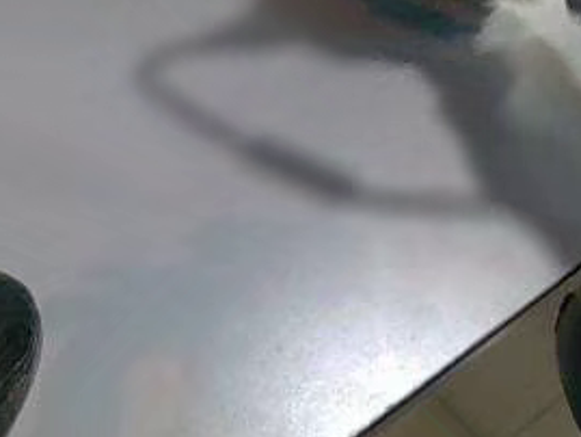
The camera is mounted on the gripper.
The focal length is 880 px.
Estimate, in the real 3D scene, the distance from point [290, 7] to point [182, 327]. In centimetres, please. 13 cm.
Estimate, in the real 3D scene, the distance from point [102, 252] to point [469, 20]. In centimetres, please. 17 cm.
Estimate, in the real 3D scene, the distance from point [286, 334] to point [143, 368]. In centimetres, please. 4 cm.
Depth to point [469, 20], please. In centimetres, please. 33 cm.
